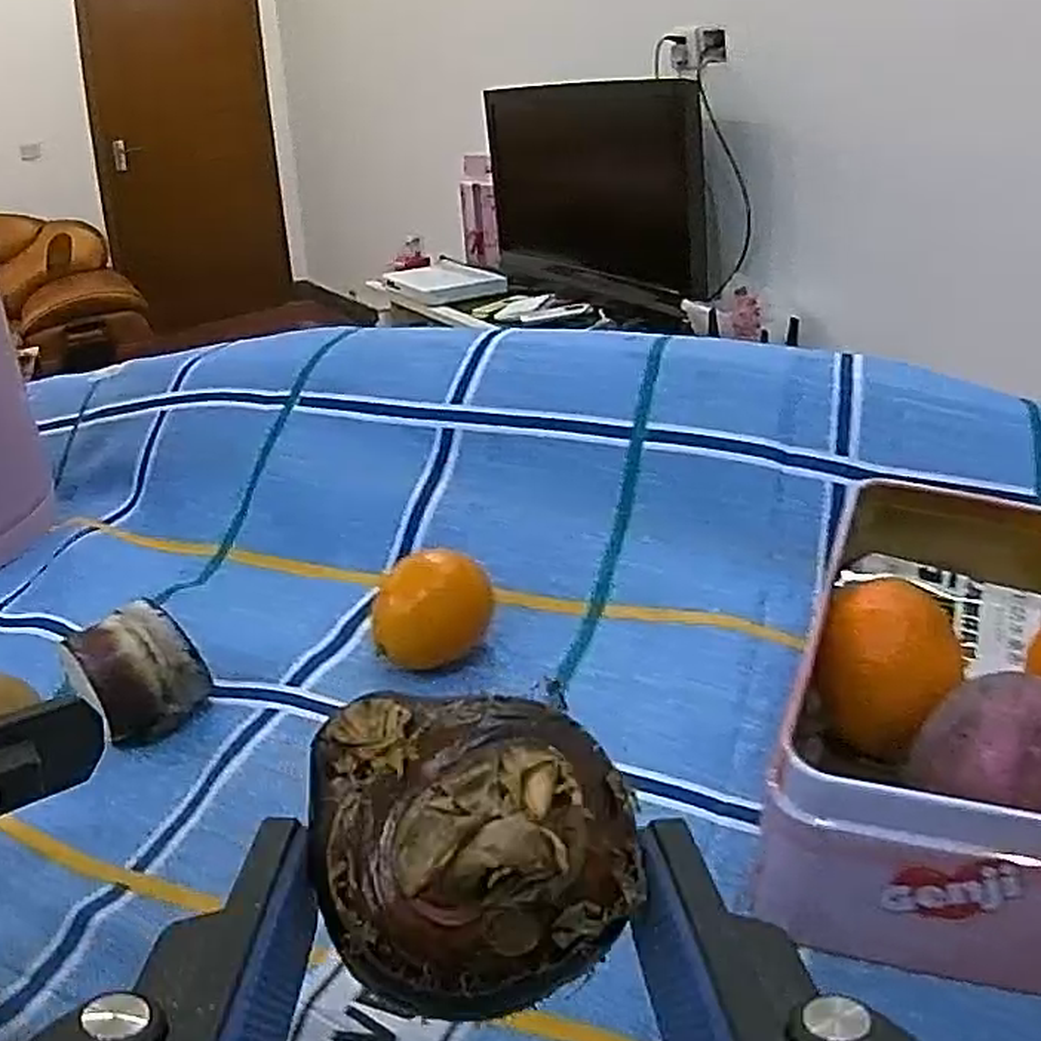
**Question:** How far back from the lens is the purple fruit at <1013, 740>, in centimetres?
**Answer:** Approximately 16.6 cm.

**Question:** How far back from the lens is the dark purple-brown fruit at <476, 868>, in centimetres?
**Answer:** Approximately 10.3 cm.

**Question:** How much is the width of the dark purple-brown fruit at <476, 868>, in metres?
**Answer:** Approximately 0.042 m.

